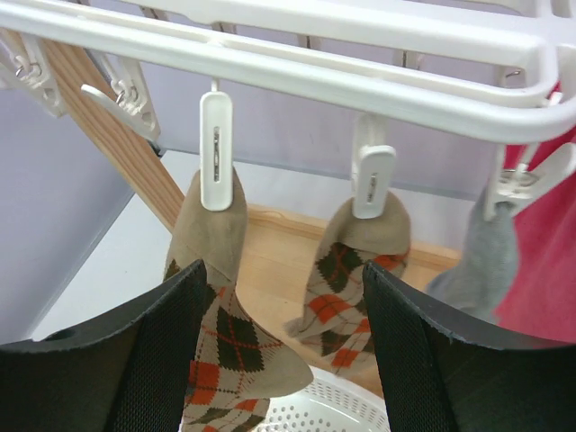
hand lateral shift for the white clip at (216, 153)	left: 31 mm
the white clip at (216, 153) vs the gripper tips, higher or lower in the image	higher
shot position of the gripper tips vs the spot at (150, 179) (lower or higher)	lower
